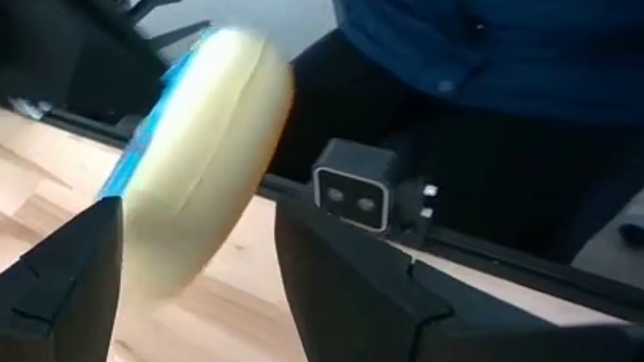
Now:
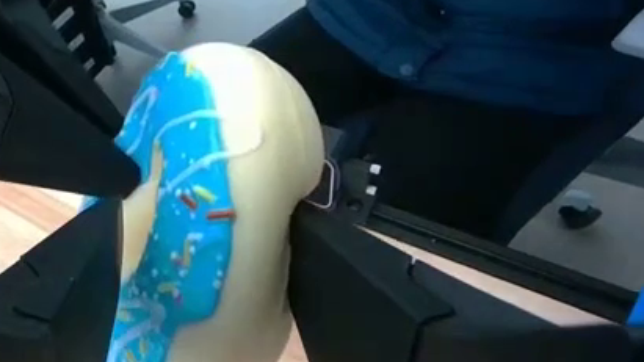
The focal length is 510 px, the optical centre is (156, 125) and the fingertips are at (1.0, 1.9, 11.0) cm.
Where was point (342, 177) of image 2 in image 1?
[396, 200]
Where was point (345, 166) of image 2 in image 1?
[399, 189]
